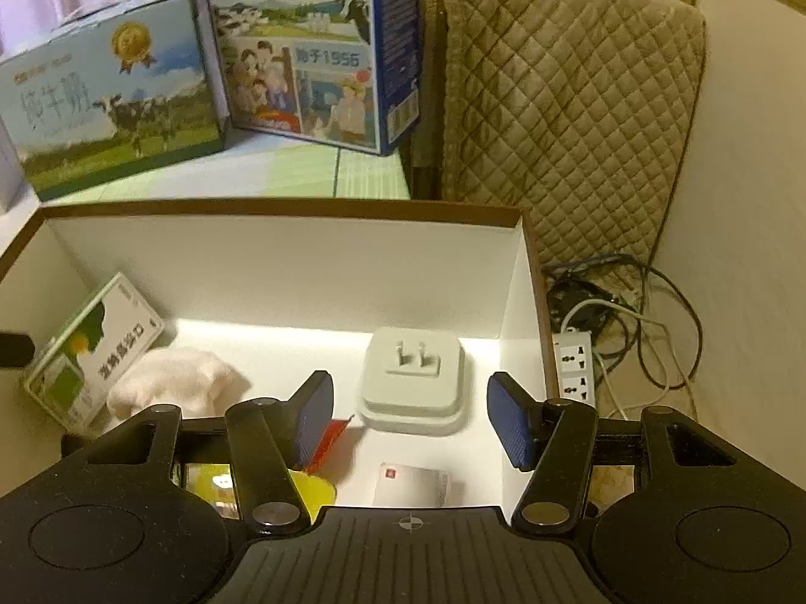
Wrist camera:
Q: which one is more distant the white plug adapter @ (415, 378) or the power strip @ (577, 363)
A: The power strip
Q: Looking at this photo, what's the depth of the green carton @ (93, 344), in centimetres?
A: 26.4 cm
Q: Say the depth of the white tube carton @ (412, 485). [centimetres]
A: 22.4 cm
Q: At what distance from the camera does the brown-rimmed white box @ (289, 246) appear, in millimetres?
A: 269 mm
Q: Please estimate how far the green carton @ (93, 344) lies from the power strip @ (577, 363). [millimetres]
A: 550 mm
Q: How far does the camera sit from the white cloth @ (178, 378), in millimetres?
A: 247 mm
